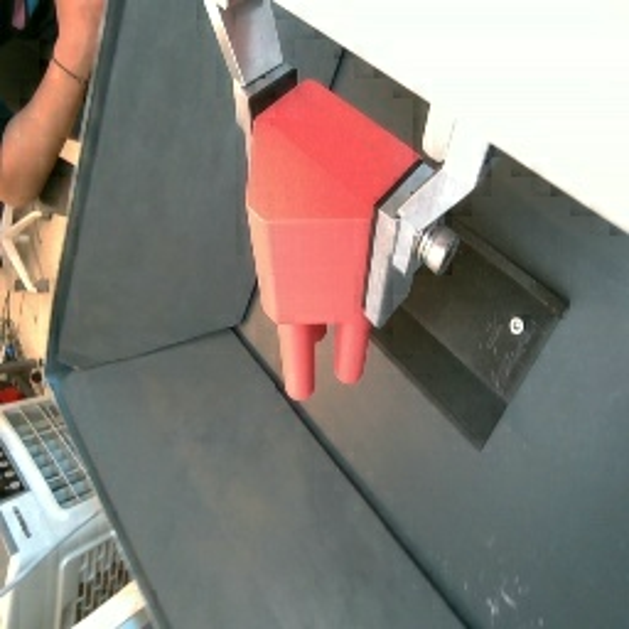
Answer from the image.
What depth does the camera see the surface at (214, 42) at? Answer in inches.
Roughly 14.8 in from the viewpoint.
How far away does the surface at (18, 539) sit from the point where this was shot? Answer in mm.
That's 747 mm.
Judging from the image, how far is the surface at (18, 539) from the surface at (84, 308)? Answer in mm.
About 529 mm apart.
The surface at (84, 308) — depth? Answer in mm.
466 mm or so.
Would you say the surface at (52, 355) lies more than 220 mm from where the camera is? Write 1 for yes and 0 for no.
1
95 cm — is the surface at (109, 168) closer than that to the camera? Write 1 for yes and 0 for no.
1
